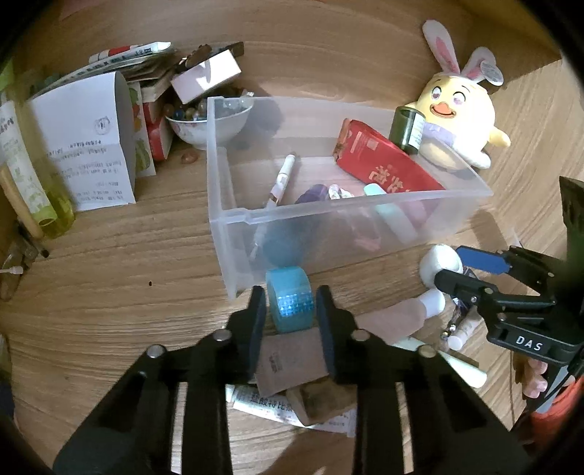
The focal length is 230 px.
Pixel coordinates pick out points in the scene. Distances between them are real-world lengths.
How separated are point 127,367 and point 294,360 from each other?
0.359 feet

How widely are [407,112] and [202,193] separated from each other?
24.6cm

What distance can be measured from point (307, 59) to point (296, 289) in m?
0.316

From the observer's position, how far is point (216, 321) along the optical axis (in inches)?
5.19

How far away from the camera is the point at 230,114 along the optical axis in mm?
192

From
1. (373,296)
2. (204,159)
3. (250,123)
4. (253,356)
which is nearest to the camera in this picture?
(253,356)

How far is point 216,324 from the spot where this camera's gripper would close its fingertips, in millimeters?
52

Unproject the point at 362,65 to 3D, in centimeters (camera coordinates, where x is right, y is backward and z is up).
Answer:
(11.3, -26.9, 27.5)

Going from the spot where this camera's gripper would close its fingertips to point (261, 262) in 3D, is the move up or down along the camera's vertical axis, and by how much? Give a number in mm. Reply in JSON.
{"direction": "up", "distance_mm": 21}

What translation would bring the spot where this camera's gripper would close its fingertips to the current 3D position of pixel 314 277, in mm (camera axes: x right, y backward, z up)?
(16, -33, 5)

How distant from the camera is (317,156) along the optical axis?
26.4 cm

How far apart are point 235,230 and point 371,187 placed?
0.170m

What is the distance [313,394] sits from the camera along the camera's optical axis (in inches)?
3.67

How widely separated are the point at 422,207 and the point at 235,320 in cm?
13.1

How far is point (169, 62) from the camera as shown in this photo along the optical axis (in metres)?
0.156

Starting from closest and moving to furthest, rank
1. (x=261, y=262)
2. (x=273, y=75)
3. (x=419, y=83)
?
1. (x=261, y=262)
2. (x=273, y=75)
3. (x=419, y=83)

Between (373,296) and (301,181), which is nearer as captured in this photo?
(373,296)

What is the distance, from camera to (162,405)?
0.142 feet

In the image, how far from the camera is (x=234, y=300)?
143 mm

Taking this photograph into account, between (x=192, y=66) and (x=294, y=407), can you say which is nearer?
(x=294, y=407)

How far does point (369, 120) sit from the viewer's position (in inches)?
9.42

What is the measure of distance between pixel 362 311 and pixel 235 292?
3.53 inches

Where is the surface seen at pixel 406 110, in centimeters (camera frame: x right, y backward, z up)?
(13.5, -21.1, 14.9)

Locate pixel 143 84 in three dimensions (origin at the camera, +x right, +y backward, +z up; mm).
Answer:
(-140, -139, 143)

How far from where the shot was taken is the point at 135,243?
0.156m

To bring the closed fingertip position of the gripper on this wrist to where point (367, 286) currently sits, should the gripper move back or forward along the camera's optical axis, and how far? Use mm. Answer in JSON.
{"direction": "forward", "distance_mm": 33}

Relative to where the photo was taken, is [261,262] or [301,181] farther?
[301,181]
